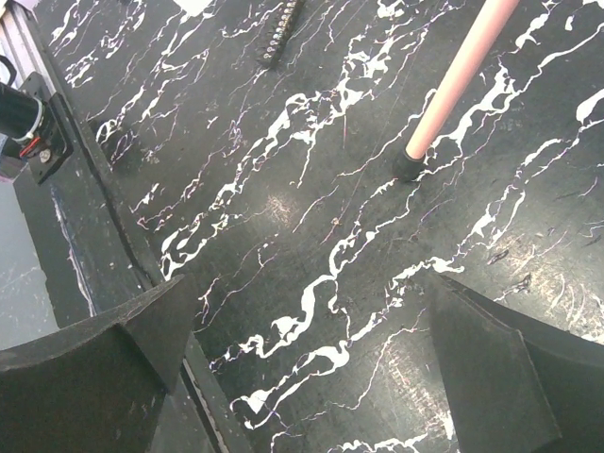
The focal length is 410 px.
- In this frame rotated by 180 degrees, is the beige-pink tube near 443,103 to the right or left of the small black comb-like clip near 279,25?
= left
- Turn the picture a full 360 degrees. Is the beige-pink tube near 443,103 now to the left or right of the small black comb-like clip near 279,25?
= right
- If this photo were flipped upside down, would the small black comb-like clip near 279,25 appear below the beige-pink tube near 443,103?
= yes
